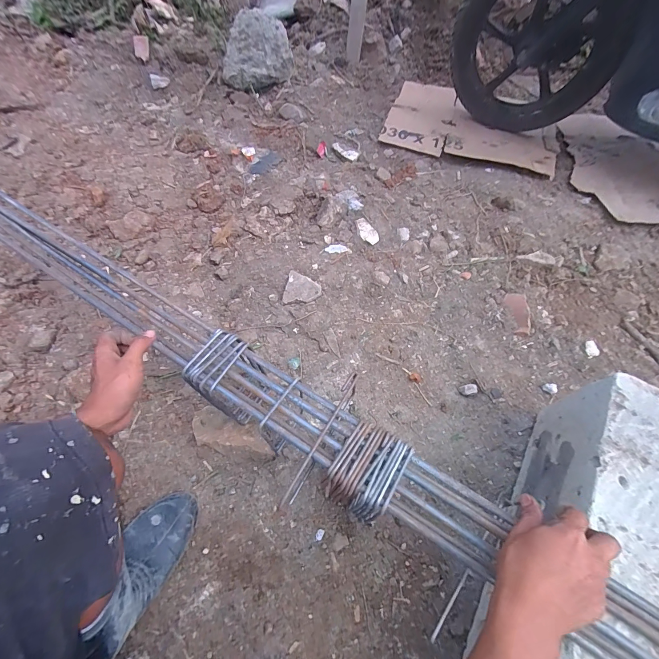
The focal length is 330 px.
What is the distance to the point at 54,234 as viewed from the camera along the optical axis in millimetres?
583

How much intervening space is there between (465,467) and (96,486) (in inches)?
23.72

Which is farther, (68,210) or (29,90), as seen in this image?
(29,90)

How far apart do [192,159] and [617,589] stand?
1.349 metres

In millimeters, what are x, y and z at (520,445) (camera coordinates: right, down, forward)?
(372, 227, 642)

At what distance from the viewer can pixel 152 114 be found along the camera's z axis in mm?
1152

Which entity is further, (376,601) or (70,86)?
(70,86)

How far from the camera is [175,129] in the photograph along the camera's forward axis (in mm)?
1136

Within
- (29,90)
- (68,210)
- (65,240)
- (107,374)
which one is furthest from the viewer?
(29,90)

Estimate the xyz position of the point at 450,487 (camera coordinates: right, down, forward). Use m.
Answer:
(0.145, 0.190, 0.394)

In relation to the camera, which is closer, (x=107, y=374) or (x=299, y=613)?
(x=107, y=374)

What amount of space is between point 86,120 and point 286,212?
885 mm

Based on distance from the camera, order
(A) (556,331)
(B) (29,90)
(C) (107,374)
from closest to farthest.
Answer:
(C) (107,374) < (A) (556,331) < (B) (29,90)

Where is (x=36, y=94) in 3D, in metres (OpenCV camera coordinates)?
(-1.083, -0.867, 1.185)

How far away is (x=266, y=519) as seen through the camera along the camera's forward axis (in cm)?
55.9

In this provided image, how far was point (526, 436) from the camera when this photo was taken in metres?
0.650

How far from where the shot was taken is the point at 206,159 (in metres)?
1.075

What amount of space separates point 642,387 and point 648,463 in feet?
0.377

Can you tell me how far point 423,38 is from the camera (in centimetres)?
152.8

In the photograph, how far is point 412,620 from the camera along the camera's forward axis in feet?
1.638

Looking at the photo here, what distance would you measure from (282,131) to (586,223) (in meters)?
1.031

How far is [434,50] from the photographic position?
5.058 feet

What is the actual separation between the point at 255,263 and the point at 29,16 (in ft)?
5.371
